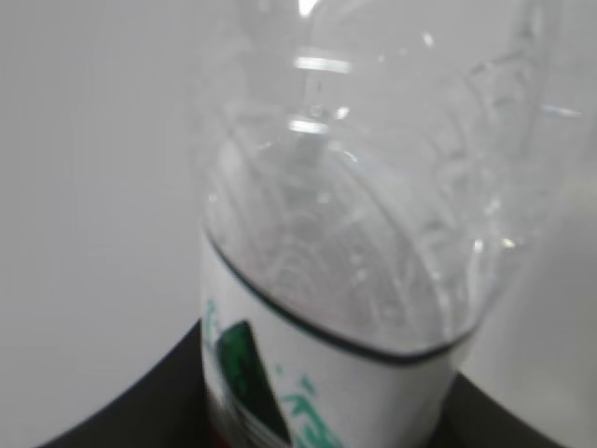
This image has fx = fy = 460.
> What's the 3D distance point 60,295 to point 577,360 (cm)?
27.7 cm
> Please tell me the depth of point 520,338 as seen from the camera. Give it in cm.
24.5 cm
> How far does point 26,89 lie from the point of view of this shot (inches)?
11.7 in
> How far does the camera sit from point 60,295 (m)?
0.274 m
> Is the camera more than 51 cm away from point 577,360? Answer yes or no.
no
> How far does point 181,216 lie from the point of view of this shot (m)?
0.305 m
